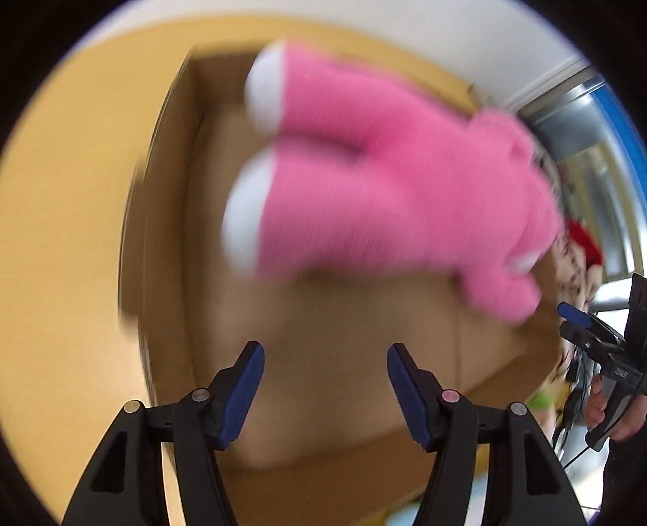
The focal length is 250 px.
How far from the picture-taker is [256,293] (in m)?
0.167

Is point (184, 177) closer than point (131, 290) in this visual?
No

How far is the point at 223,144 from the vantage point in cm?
17.1

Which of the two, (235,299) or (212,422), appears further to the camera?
(235,299)

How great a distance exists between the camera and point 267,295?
16.9 cm

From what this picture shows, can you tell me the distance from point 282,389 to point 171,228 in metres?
0.133

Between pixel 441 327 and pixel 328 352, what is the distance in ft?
0.399

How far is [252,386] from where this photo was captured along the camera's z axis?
94 millimetres

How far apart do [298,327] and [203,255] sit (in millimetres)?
84

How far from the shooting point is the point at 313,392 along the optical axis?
6.59 inches

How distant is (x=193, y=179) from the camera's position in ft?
0.524

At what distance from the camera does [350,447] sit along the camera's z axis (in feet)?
0.551

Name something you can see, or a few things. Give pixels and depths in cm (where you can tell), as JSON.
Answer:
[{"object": "open cardboard box", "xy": [323, 356], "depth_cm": 17.6}, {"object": "pink plush toy", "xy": [375, 178]}]

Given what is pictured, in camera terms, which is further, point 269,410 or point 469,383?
point 469,383

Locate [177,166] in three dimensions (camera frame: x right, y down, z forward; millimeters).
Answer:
(-100, -74, 140)

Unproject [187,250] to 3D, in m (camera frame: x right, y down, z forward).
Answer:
(-0.094, -0.016, 0.154)

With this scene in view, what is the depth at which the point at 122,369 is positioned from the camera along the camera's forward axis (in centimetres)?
13.6

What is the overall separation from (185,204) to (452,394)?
19.1 centimetres
